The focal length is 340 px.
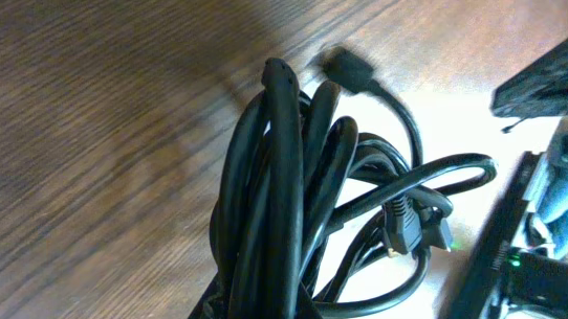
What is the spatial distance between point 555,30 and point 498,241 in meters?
0.36

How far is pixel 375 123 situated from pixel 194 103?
14.6 cm

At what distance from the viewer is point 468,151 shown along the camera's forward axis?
37.1cm

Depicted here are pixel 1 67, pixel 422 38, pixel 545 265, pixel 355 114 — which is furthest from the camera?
pixel 545 265

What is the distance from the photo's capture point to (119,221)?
140 millimetres

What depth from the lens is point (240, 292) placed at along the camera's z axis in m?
0.07

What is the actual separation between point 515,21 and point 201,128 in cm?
44.5

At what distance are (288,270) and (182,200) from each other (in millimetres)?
102

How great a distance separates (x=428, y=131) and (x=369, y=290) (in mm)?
147

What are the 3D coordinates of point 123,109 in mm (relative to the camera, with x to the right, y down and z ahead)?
(-67, -21, 138)

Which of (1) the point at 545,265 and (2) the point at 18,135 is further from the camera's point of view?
(1) the point at 545,265

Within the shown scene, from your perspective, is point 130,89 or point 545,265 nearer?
point 130,89

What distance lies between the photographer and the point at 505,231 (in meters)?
0.43

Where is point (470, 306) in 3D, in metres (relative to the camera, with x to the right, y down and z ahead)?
(0.201, 0.160, 0.376)

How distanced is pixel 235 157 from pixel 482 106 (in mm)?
383

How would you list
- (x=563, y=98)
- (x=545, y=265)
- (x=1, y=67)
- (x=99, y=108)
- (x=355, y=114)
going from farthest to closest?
(x=545, y=265), (x=355, y=114), (x=563, y=98), (x=99, y=108), (x=1, y=67)

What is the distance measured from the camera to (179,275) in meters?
0.16

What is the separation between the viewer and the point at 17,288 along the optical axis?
11.7 centimetres

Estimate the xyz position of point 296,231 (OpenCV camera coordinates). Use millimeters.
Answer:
(2, 15, 71)

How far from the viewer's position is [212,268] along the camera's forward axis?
0.563 ft

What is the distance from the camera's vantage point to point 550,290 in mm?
369

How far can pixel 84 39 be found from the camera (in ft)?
0.42

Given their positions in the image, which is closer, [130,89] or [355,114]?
[130,89]
